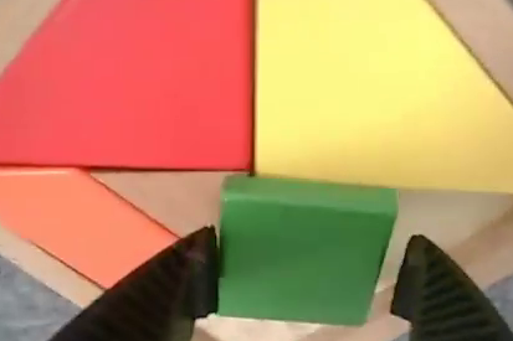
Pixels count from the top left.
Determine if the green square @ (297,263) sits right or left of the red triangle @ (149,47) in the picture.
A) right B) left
A) right
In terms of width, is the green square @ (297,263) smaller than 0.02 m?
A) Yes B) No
B) No
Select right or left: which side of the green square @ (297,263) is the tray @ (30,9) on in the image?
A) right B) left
B) left
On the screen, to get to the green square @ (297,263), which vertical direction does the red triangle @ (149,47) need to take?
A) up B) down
B) down
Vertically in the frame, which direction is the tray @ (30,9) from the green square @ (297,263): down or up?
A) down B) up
B) up
